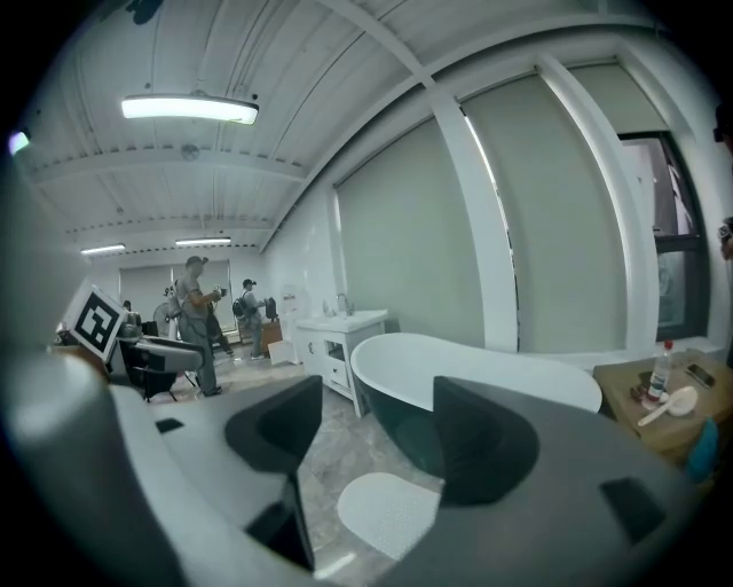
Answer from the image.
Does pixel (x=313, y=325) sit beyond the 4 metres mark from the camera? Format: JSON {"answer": false}
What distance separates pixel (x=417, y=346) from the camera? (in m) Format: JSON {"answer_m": 1.24}
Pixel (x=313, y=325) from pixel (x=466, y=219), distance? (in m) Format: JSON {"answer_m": 1.56}
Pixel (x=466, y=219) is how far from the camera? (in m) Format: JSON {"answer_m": 1.12}
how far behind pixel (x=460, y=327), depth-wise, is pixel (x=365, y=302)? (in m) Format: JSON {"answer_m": 0.72}
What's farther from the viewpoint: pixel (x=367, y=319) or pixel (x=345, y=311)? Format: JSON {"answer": "pixel (x=345, y=311)"}
